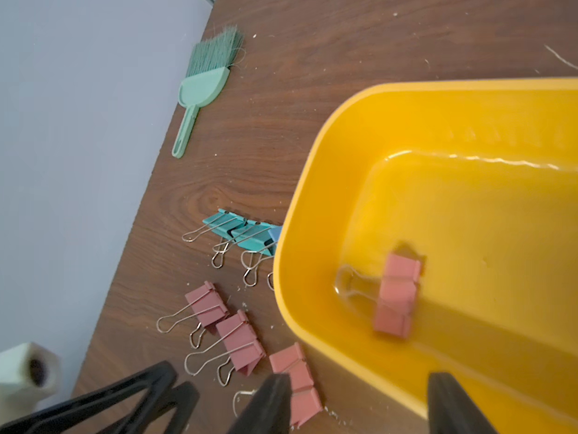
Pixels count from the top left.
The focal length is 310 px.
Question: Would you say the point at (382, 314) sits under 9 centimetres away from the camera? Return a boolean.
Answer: False

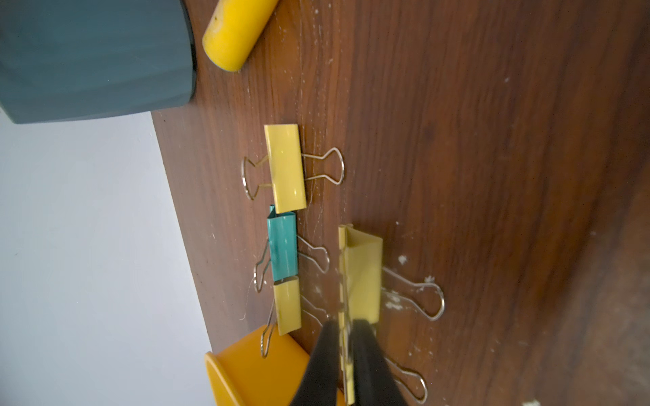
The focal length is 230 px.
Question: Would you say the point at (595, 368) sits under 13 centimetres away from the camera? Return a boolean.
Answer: True

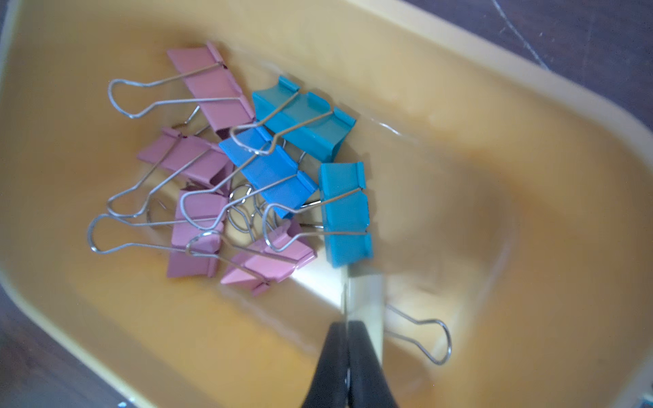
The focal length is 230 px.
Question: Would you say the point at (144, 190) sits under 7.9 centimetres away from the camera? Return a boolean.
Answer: False

